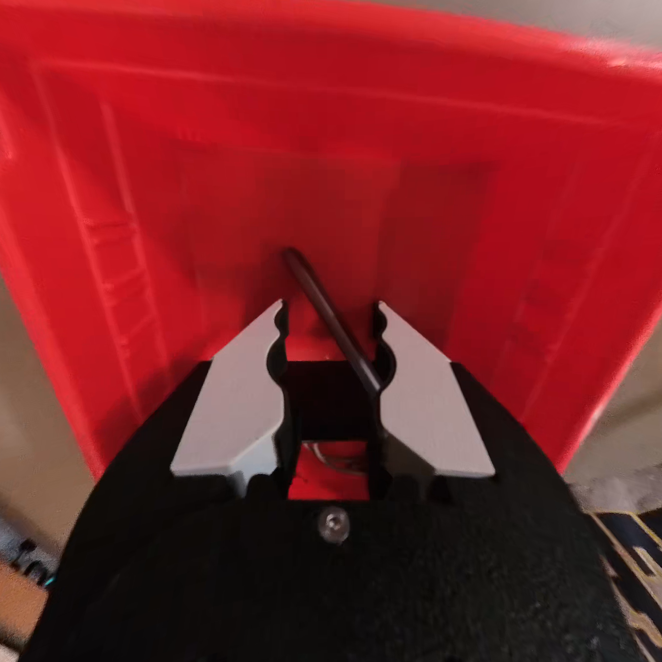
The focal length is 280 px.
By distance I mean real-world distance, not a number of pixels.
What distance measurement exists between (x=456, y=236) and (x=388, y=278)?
0.167ft

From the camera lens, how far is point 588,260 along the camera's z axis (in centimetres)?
12.3

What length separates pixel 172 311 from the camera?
15.1cm

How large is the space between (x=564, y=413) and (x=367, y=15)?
167 mm

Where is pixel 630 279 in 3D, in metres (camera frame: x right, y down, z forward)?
(0.116, -0.020, 0.108)

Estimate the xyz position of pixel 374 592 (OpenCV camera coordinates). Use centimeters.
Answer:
(0.7, 4.0, 4.2)

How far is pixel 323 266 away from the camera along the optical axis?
18.4 cm

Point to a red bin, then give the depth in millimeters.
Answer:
[322, 107], 98 millimeters

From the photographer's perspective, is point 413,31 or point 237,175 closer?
point 413,31

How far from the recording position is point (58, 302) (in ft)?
0.28

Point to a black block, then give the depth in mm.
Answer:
(326,397), 164 mm

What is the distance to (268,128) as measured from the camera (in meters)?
0.12

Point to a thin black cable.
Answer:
(304, 276)

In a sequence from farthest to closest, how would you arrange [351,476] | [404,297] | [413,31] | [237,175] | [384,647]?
[351,476], [404,297], [237,175], [413,31], [384,647]

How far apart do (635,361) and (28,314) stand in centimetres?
39.2

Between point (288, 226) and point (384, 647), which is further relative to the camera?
point (288, 226)

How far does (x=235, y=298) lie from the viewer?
0.19m

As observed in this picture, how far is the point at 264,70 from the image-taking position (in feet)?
0.25

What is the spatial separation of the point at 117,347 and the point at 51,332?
28 millimetres

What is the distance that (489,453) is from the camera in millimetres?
66
